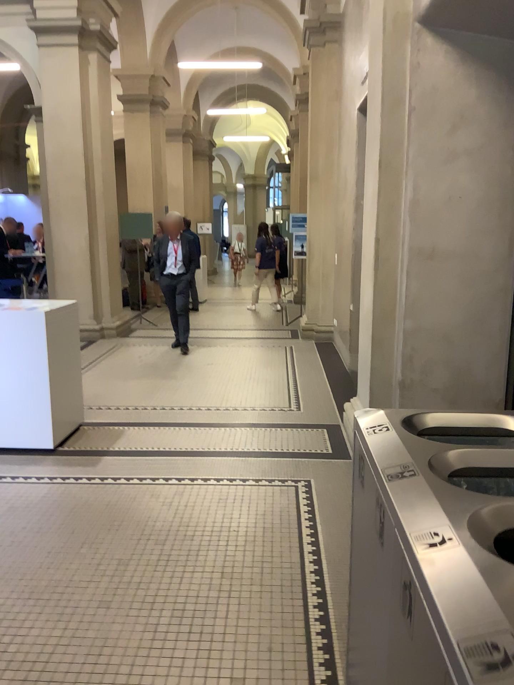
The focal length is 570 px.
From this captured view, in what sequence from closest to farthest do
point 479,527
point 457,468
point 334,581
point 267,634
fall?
point 479,527
point 457,468
point 267,634
point 334,581

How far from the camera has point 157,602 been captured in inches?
92.7

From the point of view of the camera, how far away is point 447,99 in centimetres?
337

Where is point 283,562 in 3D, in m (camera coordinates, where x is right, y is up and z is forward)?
(0.13, -1.06, 2.66)

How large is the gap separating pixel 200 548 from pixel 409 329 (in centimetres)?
191

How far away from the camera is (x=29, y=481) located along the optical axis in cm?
351

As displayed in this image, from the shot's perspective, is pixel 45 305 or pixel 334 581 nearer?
pixel 334 581

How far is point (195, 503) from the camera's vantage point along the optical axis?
3.20 m

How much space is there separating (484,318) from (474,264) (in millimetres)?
337

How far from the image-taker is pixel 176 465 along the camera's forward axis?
376 centimetres

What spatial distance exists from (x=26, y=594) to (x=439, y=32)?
3568 mm

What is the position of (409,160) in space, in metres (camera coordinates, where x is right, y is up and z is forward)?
(0.95, 1.08, 3.52)

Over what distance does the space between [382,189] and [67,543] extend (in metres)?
2.76

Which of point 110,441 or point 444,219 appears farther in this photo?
point 110,441

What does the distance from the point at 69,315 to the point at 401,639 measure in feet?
12.0

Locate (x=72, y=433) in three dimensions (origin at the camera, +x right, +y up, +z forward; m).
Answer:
(-1.38, -0.74, 4.27)

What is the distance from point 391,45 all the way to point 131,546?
3243mm

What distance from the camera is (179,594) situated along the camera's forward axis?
241 centimetres

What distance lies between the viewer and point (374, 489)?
129 centimetres

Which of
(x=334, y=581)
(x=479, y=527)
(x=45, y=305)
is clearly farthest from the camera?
(x=45, y=305)

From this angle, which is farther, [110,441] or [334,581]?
[110,441]

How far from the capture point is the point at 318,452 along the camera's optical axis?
157 inches

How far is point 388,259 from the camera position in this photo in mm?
3709
